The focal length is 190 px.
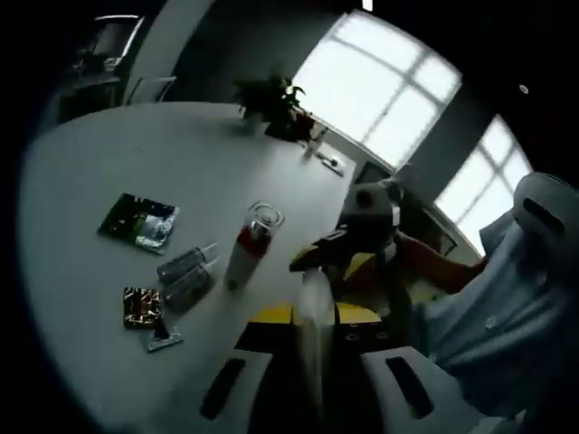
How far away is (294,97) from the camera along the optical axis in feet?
2.72

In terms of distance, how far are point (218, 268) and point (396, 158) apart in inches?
91.51

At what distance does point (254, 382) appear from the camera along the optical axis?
0.04 metres

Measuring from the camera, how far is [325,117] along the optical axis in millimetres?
2043

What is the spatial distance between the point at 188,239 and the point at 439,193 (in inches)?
104.23

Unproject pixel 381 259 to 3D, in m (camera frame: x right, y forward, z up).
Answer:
(0.082, 0.202, -0.042)

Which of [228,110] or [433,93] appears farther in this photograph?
[433,93]

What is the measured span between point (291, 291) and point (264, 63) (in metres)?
2.51

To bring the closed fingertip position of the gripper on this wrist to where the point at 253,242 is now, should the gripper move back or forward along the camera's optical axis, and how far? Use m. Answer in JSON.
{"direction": "forward", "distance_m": 0.088}

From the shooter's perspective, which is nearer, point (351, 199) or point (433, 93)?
point (351, 199)

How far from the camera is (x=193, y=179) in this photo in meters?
0.42

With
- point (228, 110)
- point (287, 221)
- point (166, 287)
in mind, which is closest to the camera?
point (166, 287)

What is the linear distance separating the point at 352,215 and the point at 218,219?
0.904 ft

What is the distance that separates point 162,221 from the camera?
28.6 centimetres

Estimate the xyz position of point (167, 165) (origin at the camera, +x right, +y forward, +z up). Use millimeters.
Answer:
(-380, 399, 154)

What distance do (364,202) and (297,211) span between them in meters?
0.32

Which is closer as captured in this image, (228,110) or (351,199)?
(351,199)

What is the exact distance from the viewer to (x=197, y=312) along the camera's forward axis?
223 mm

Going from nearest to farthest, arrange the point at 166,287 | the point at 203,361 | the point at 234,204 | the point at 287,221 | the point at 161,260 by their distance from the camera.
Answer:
1. the point at 203,361
2. the point at 166,287
3. the point at 161,260
4. the point at 234,204
5. the point at 287,221

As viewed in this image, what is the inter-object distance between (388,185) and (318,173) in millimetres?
699

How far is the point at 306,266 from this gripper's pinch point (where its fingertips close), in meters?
0.10

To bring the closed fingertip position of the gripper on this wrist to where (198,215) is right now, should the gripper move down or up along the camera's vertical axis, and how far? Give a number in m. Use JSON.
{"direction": "up", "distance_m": 0.063}

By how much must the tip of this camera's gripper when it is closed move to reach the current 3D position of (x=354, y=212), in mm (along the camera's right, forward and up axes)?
(70, 150, 65)

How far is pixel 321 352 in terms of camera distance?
0.242 ft

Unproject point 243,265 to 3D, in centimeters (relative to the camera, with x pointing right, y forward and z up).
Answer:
(-8.2, 23.0, -5.5)

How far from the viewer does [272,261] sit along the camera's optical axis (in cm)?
37.5

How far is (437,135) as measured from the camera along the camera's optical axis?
1.78 metres
